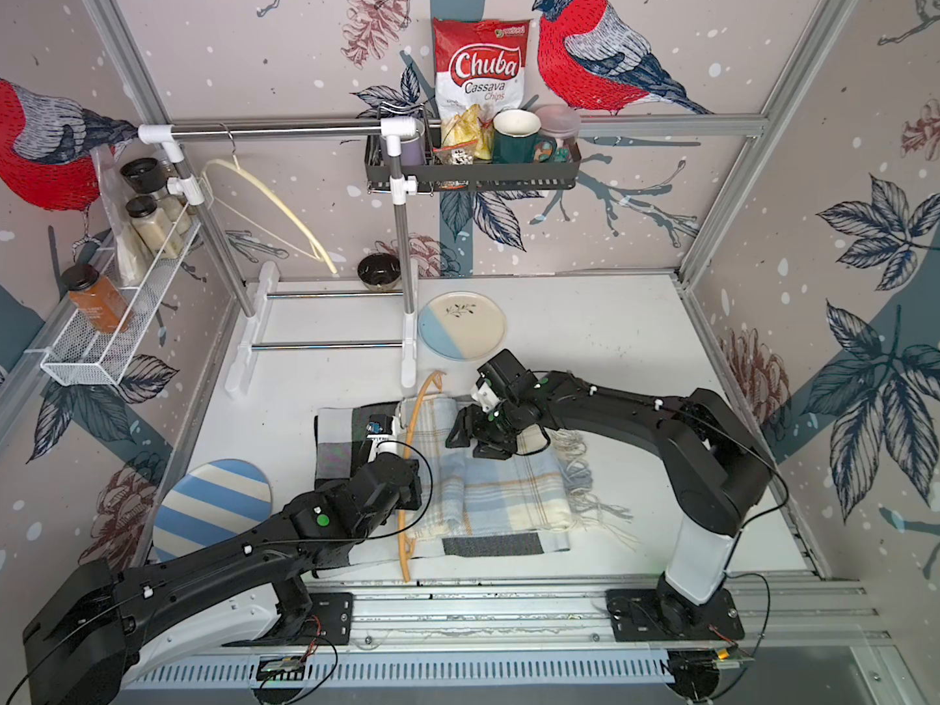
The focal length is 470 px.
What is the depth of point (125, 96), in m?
0.864
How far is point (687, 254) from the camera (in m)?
1.232
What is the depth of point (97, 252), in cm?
77.6
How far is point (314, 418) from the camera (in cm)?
97.3
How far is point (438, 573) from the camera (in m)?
0.796
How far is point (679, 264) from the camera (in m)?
1.267
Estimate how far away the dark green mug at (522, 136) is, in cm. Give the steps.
Real span ≈ 10.9 cm
Endpoints: (492, 136), (551, 136)
Span in the image = 551 - 492 = 59 px
Depth = focal length * real span / span in the image = 470 * 10.9 / 59 = 86.8 cm
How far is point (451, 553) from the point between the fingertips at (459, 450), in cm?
17.4
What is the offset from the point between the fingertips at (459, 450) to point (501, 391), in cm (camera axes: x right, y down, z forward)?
6.2, -12.8, -12.0
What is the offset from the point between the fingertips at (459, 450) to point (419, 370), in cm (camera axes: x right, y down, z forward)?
-8.2, -13.1, 15.7
